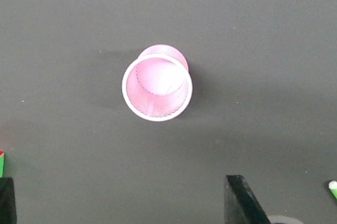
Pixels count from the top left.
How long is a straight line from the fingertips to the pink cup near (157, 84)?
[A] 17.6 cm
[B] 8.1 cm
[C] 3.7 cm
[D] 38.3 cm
D
